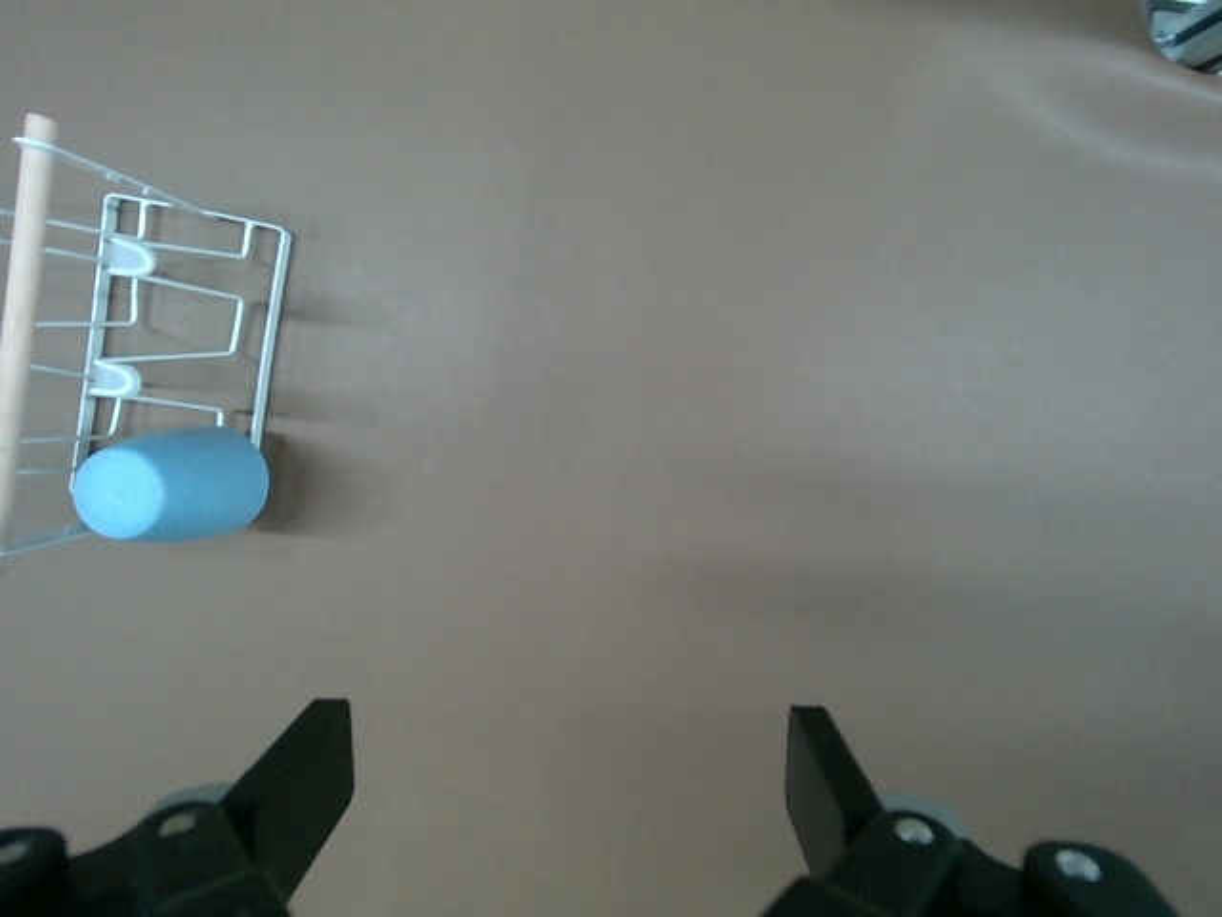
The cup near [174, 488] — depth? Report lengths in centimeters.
42.5 cm
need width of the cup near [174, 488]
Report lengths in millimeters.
66 mm
